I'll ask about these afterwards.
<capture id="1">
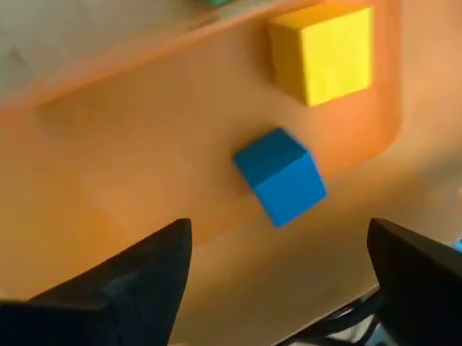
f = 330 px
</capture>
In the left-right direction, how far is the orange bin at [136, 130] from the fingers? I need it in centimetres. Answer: 6.0 left
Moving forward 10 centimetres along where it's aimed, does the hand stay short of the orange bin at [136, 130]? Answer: no
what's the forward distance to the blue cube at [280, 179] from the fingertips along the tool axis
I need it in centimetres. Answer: 3.7
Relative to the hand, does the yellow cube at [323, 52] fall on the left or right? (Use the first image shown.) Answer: right
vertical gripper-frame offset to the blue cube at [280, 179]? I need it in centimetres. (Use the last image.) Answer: 0.6 up
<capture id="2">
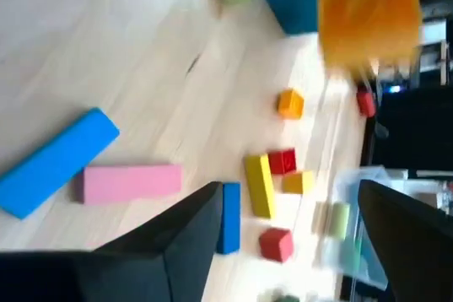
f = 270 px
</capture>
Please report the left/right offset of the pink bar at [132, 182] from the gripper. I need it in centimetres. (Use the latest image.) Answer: 10.5 left
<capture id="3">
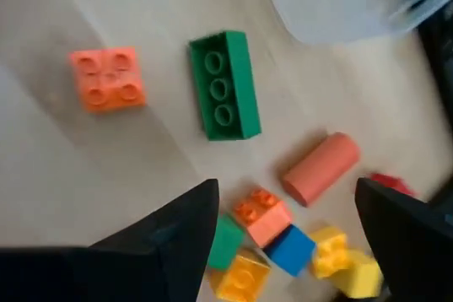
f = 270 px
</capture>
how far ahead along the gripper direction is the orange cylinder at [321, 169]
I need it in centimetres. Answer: 9.4
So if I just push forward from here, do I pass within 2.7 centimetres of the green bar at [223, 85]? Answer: no
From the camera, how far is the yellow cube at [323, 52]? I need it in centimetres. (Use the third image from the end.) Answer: 11.5
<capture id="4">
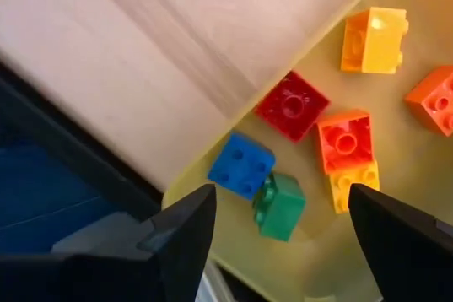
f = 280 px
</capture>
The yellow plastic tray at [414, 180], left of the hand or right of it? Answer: right
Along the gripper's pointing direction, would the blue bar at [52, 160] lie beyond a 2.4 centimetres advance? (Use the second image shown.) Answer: yes
